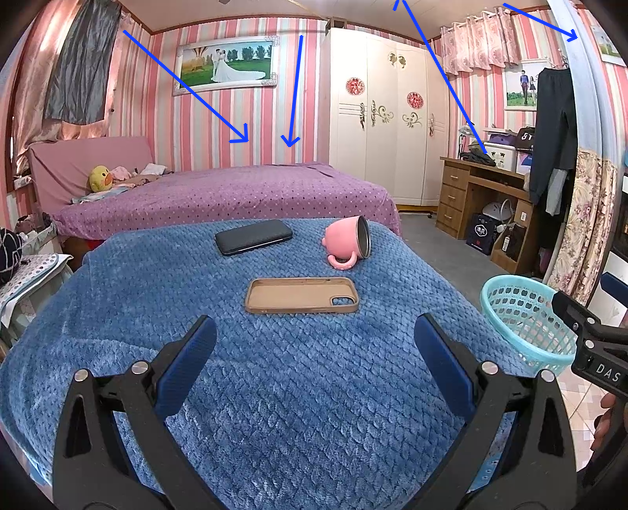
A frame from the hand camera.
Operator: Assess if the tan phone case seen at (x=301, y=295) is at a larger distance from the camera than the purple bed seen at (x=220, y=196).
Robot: Nope
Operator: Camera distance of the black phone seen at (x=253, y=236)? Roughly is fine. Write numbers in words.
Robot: Forty-eight centimetres
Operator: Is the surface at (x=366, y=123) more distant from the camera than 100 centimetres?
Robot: Yep
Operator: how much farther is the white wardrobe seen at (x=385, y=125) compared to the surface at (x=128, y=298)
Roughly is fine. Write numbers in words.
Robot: Two hundred eight centimetres
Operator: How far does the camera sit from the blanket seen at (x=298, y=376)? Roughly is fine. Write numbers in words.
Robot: Twenty-one centimetres
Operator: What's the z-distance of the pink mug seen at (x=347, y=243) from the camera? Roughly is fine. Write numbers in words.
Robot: Forty-one centimetres
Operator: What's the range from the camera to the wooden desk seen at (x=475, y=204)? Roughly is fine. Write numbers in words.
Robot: One hundred eighty-eight centimetres
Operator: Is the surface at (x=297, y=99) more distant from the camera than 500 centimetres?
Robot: Nope
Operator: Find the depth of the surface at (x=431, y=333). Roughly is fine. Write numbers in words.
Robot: Nine centimetres
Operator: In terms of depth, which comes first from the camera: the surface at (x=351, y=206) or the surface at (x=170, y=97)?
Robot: The surface at (x=351, y=206)
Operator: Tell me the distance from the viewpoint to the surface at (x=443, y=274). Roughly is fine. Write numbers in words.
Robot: One hundred forty-two centimetres
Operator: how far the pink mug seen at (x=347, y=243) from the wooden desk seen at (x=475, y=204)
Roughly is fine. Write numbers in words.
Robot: Two hundred eleven centimetres
